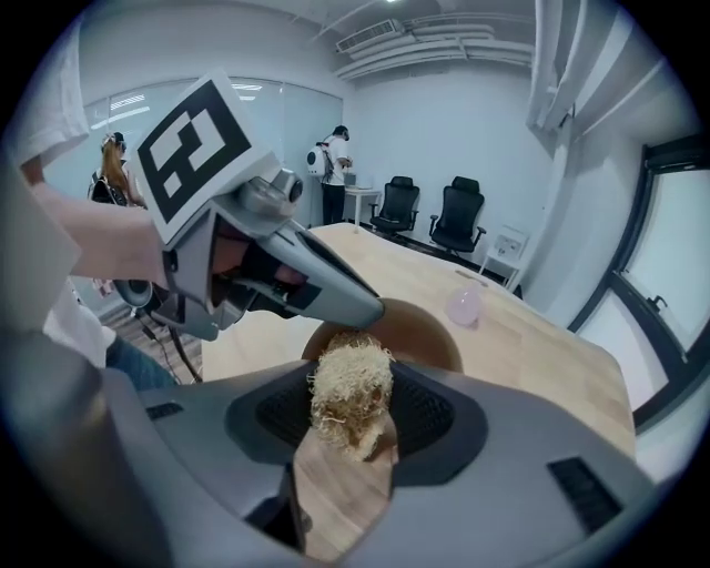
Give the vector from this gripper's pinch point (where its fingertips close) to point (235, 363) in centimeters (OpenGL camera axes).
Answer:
(-19.3, -8.9, -12.0)

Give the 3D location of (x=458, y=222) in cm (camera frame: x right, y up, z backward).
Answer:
(133.1, 72.7, -188.3)

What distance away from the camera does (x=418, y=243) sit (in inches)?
98.04

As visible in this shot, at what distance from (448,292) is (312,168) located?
8.055 feet

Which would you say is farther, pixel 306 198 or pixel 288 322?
pixel 306 198

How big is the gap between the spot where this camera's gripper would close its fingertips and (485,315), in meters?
0.410

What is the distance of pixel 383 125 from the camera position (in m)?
2.051

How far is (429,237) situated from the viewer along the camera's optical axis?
2363 millimetres

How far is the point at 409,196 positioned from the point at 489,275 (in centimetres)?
156.4

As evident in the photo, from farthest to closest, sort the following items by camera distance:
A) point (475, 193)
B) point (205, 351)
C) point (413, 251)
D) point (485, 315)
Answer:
point (475, 193) → point (413, 251) → point (485, 315) → point (205, 351)

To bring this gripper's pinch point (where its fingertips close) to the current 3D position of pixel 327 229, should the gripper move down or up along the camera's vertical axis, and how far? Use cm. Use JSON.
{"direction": "up", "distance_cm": 30.0}

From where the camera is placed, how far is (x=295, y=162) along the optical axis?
216.2 cm

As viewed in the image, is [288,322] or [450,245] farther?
[450,245]

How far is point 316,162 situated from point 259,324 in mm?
2394

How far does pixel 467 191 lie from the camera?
1.719 meters

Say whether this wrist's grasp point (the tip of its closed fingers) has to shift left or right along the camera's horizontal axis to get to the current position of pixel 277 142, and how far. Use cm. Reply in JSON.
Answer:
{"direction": "left", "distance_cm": 108.0}

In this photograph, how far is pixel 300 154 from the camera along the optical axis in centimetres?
214.3

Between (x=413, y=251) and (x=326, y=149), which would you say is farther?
(x=326, y=149)

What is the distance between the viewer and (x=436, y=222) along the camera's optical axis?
2101mm

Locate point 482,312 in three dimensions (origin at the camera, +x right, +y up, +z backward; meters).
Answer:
(0.320, -0.084, -0.357)

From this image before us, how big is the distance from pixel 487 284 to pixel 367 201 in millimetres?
2603

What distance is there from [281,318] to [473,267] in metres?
2.479

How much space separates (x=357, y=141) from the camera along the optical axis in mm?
2426

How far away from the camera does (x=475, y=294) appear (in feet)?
1.011

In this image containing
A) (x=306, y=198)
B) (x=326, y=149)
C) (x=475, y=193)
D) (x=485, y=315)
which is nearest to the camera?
(x=485, y=315)

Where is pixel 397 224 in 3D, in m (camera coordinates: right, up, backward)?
(0.550, 0.704, -2.063)

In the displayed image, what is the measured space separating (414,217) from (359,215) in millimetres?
923
